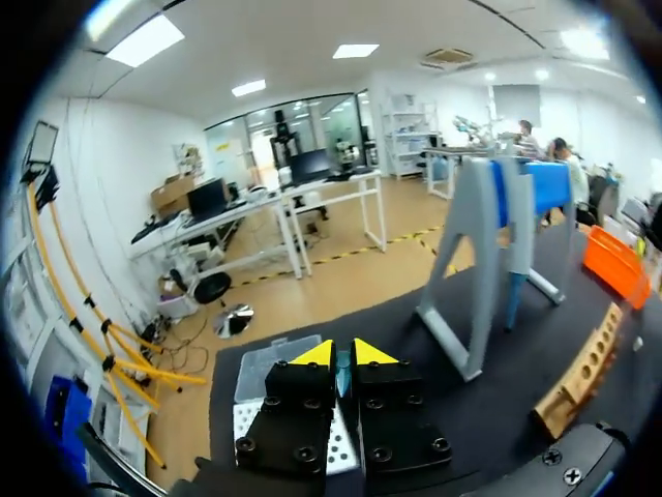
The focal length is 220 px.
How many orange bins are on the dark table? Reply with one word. One
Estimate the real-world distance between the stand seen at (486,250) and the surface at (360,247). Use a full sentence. The distance of the stand seen at (486,250) from the surface at (360,247) is about 2.00 m.
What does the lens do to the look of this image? Strong wide-angle, fisheye distortion with dark corners.
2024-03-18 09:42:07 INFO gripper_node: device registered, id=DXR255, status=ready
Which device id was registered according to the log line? The registered device id is DXR255.
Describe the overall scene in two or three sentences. A robot gripper with black jaws and yellow tips is held over a dark tabletop in a bright workshop or lab. On the table are a grey and blue frame, a wooden piece with a row of holes, an orange bin and a clear plastic container. Behind it are white desks with monitors, shelves, and a couple of people on the right.
